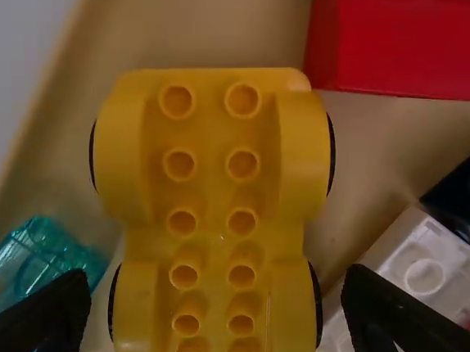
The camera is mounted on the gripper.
**how much sideways and how much vertical for the gripper to target the white block seen at (420, 271)
(in meters) Just the number. Use signs: + is right and down.**
[0.064, 0.000]

**Say whether the red block seen at (395, 34) is less than 0.044 m from the pincer tips. Reply YES or NO.**
NO.

